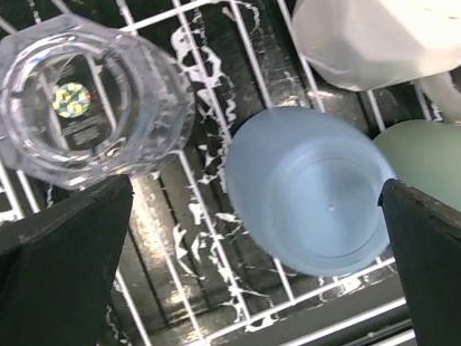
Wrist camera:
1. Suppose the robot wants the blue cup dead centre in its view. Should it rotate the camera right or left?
right
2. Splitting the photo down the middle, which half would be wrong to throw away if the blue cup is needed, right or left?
right
